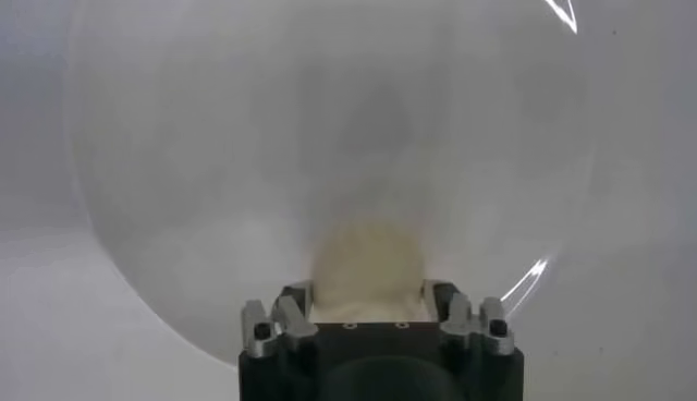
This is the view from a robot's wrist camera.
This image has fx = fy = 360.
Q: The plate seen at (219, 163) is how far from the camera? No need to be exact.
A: 22 centimetres or so.
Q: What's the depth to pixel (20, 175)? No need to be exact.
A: Looks like 20 centimetres.
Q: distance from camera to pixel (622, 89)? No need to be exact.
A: Somewhere near 26 centimetres.
